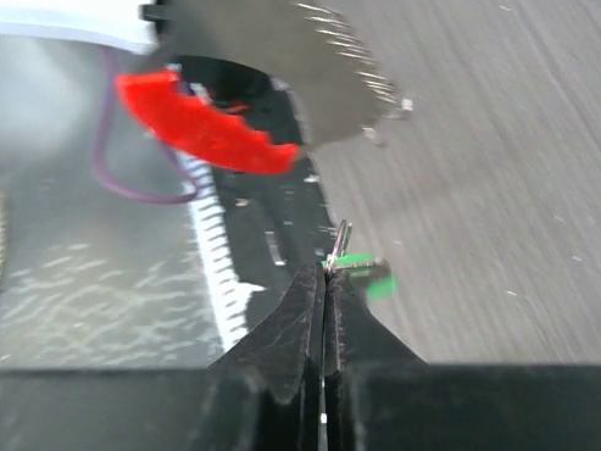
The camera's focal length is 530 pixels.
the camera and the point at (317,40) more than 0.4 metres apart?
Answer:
no
